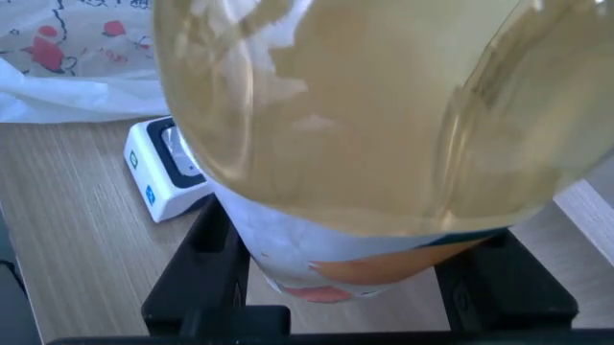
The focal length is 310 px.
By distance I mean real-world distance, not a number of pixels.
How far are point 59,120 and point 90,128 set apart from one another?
0.095 feet

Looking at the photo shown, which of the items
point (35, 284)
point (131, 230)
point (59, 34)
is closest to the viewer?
point (35, 284)

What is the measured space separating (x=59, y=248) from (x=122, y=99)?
6.30 inches

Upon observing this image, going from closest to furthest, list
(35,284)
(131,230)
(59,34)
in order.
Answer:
(35,284) < (131,230) < (59,34)

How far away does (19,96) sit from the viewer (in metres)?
0.302

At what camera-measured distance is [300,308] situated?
0.358 m

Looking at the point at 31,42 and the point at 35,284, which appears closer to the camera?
the point at 35,284

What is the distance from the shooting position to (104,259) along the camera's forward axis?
29.0cm

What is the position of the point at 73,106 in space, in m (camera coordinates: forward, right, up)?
(0.319, -0.239, 0.065)

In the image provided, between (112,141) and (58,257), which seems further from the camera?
(112,141)

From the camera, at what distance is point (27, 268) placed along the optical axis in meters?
0.260

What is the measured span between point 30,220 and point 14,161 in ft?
0.217

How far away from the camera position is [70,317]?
10.09 inches

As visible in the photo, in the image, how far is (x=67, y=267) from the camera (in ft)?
0.898

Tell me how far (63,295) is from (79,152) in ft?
0.486

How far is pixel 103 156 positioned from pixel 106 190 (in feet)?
0.141

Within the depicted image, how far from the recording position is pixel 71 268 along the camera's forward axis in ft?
0.900

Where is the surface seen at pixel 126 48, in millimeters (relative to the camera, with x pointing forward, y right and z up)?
(428, -248, 168)

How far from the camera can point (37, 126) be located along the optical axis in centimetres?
32.6

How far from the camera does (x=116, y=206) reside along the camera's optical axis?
321mm

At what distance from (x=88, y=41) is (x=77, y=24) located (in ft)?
0.073

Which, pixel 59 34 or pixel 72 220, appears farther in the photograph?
pixel 59 34

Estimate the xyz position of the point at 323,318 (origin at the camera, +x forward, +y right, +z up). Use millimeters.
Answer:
(368, 21, -175)
